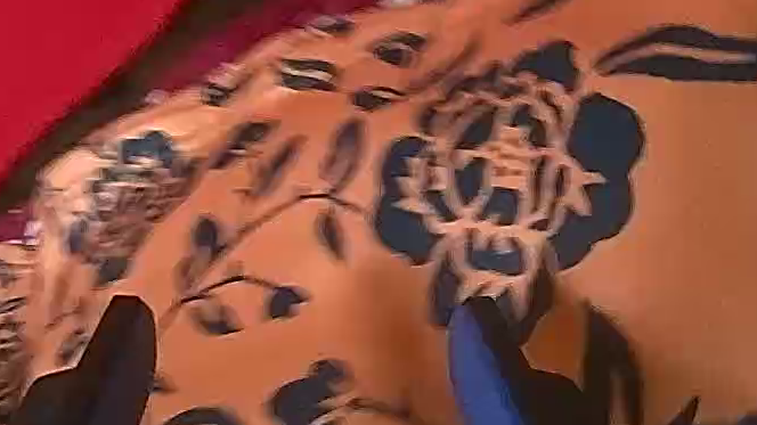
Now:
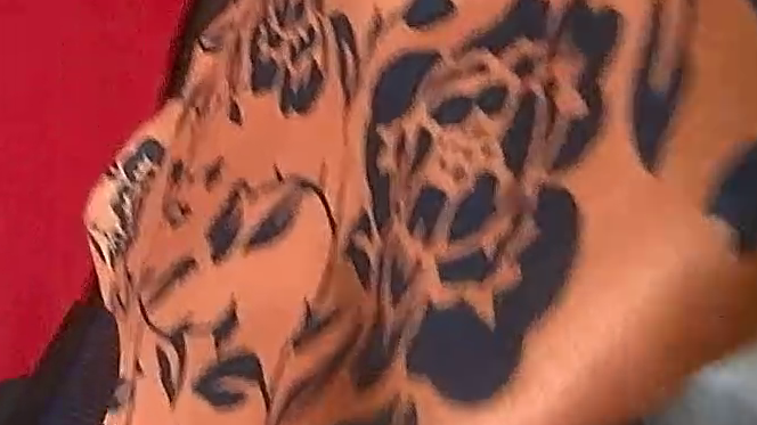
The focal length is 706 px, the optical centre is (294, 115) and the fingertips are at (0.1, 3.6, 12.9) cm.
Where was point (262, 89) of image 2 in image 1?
[390, 245]
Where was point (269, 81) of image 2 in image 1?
[407, 247]
